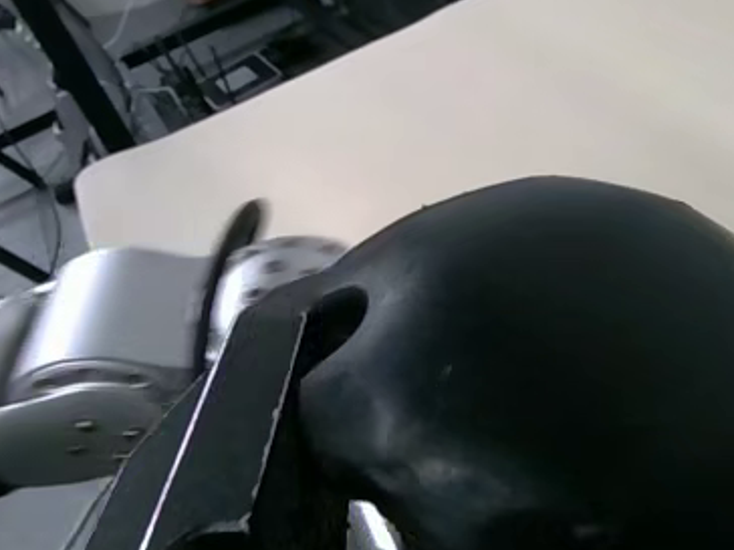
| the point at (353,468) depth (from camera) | 6 cm |
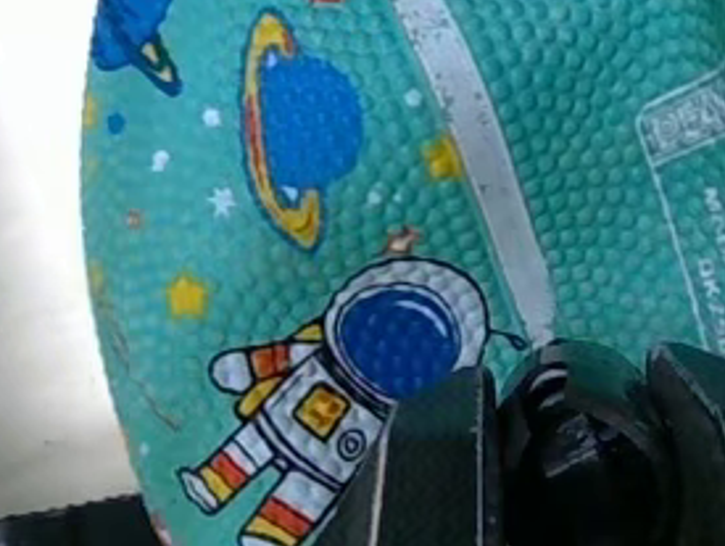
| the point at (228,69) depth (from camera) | 11 cm |
